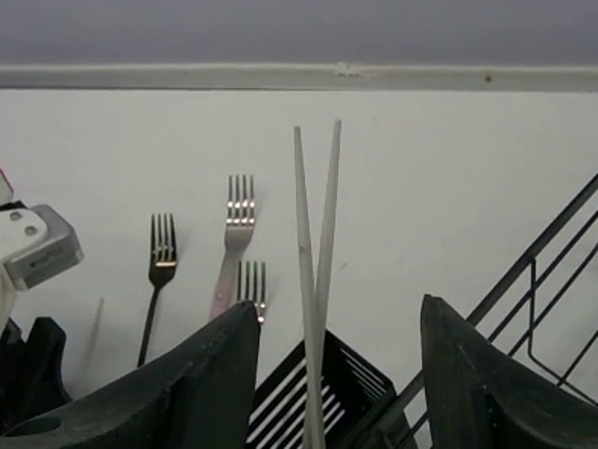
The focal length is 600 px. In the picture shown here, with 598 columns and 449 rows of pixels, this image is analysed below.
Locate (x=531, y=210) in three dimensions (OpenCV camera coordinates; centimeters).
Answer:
(18.8, -1.2, 46.8)

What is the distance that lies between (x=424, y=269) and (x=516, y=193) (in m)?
0.103

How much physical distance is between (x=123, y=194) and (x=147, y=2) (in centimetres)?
19.8

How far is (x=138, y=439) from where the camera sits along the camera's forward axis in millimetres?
72

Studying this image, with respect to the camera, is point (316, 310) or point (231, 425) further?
point (316, 310)

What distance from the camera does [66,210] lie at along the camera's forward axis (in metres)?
0.580

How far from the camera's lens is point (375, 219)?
19.56 inches

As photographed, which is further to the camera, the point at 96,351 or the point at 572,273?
the point at 96,351

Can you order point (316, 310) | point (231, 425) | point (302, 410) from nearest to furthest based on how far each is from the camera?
point (231, 425) < point (316, 310) < point (302, 410)

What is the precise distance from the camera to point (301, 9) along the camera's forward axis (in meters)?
0.576

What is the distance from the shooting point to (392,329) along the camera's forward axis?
0.442 meters

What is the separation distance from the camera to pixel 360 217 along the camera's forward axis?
1.645ft

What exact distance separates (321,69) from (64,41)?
0.292 meters

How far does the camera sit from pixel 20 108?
67.7 centimetres

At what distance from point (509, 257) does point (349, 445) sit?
0.835 ft

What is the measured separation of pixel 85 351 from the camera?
1.617 feet

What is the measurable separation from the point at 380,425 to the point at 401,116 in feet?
1.165

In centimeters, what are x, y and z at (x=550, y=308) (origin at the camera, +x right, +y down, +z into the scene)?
(18.1, 6.1, 41.5)

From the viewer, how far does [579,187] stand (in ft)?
1.541

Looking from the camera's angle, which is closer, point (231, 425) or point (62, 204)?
point (231, 425)

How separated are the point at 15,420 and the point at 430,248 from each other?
0.304m

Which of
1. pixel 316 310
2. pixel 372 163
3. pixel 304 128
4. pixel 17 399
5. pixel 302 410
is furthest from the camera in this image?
pixel 304 128

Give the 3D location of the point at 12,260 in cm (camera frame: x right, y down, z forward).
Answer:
(-14.3, 1.8, 31.5)
